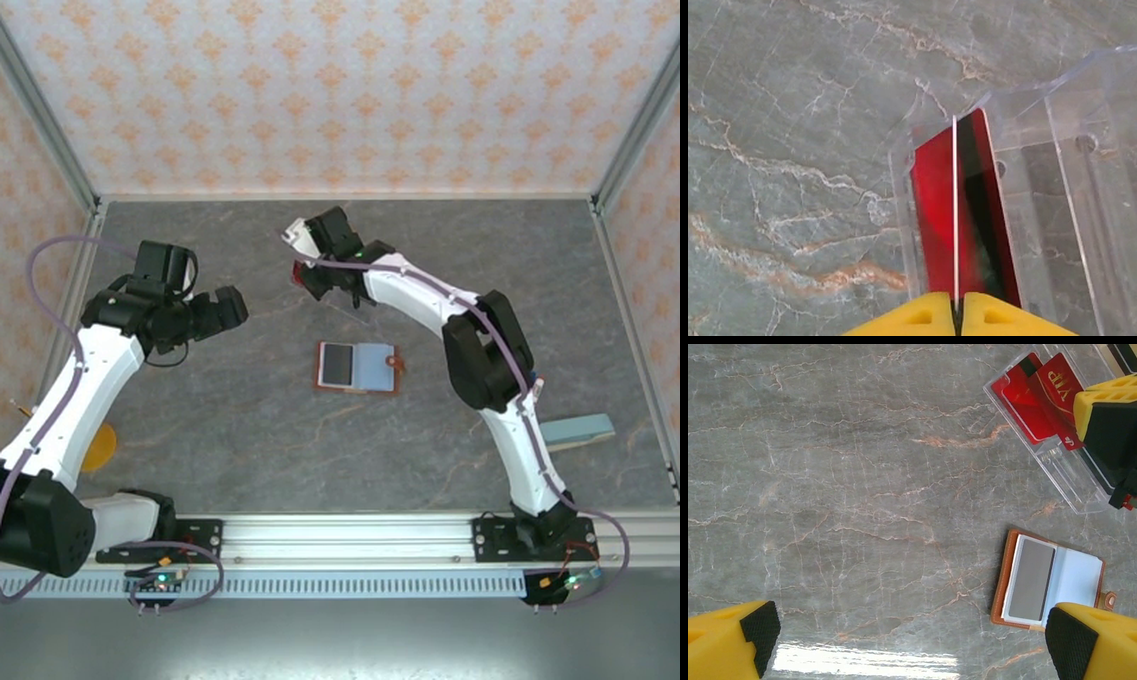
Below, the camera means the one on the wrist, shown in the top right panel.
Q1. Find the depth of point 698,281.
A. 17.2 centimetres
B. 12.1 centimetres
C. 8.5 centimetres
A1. A. 17.2 centimetres

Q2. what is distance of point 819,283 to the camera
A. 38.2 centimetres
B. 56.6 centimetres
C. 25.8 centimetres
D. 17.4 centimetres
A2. D. 17.4 centimetres

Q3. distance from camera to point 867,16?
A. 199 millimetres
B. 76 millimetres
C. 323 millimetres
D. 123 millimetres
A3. A. 199 millimetres

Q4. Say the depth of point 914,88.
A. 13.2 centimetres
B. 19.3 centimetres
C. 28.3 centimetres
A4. B. 19.3 centimetres

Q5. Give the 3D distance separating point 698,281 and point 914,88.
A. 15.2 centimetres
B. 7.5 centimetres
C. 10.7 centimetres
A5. C. 10.7 centimetres

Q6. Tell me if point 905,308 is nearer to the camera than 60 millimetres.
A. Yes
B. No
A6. B. No

